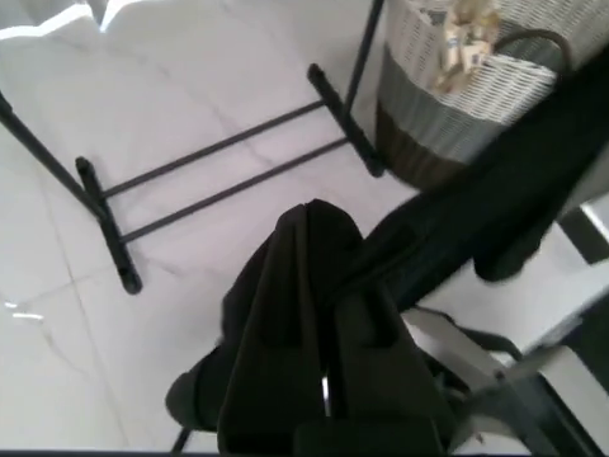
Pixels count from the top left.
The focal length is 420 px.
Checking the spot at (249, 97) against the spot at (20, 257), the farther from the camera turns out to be the spot at (249, 97).
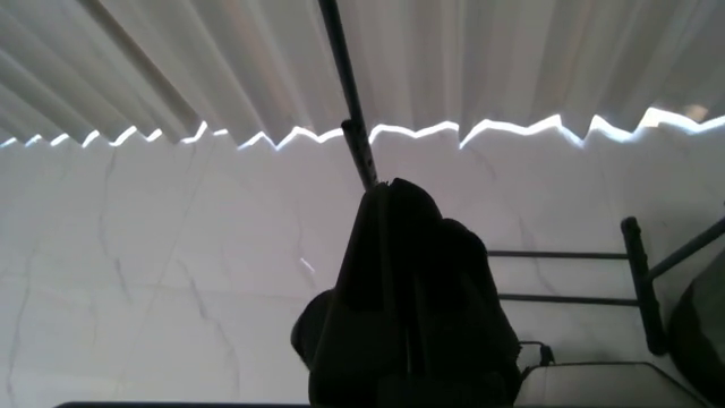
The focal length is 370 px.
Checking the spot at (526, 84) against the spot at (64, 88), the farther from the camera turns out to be the spot at (64, 88).
